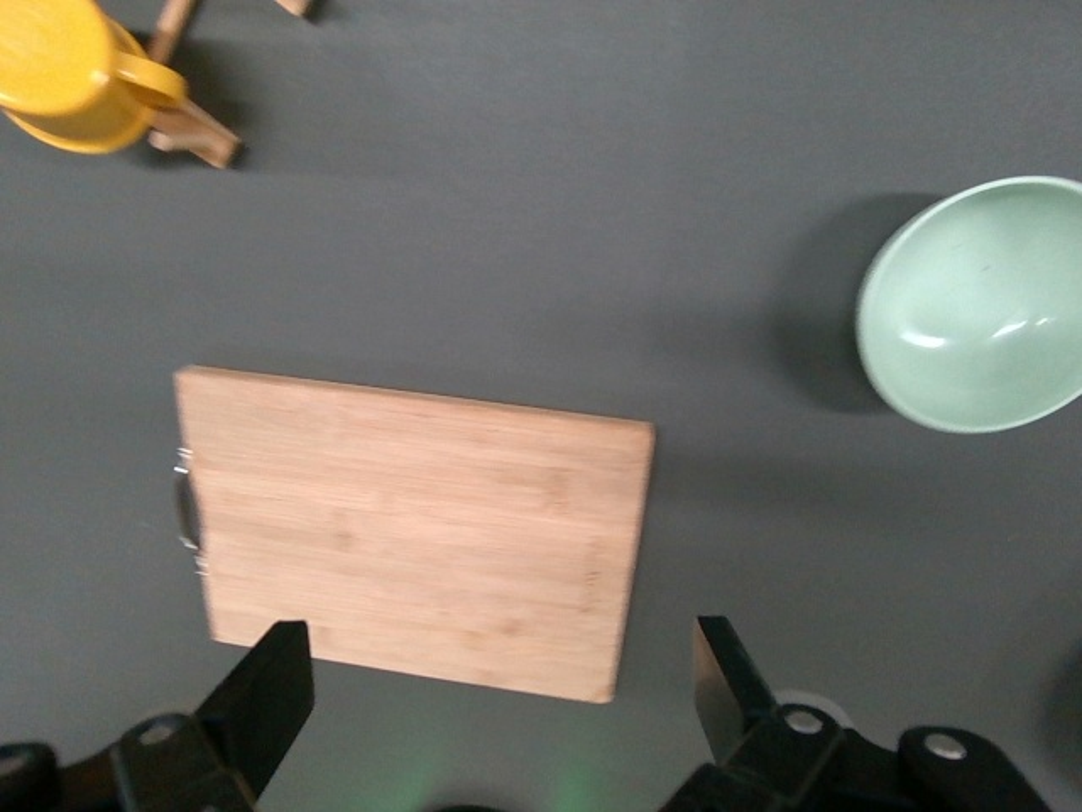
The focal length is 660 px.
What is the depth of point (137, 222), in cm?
43.2
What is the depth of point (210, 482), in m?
0.484
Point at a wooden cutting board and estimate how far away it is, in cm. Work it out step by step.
Position in the image: (448, 537)
Edge pixels: (198, 507), (633, 563)
Span in pixels = √((633 − 198)² + (563 − 507)²) = 439 px
Actual span ≈ 32.8 cm
Depth = focal length × actual span ÷ span in pixels = 660 × 32.8 ÷ 439 = 49.3 cm
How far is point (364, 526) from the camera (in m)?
0.481
